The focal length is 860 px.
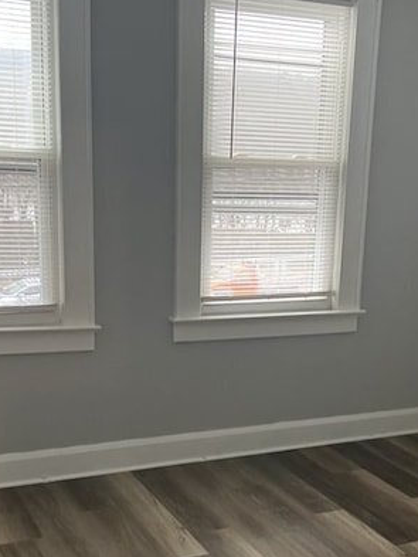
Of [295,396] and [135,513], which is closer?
[135,513]

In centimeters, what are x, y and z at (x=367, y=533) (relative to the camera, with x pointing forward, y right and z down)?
(339, 65, 104)

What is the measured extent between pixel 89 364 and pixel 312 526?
4.08 feet

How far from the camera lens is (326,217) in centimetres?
431

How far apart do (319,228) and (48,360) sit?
4.85ft

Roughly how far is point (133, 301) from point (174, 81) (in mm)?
978

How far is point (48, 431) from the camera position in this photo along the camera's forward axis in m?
3.88

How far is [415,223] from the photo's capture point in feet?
14.8

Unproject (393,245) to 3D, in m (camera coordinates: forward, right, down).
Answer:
(4.48, 0.96, -0.17)

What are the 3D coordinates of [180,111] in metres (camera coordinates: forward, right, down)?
(3.89, -0.12, -0.72)

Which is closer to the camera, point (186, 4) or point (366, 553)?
point (366, 553)

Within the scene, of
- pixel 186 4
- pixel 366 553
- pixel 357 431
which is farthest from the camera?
pixel 357 431

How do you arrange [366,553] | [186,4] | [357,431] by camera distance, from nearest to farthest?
[366,553], [186,4], [357,431]

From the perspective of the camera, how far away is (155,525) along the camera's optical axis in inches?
135

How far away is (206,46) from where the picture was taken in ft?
12.8

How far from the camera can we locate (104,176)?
3816mm

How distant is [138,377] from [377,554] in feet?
4.63

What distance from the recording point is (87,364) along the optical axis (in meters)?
3.90

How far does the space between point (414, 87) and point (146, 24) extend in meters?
1.43

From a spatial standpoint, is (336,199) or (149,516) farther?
(336,199)

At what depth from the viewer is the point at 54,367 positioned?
3846 mm

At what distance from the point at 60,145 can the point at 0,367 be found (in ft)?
3.22

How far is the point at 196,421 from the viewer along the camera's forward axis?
416 centimetres
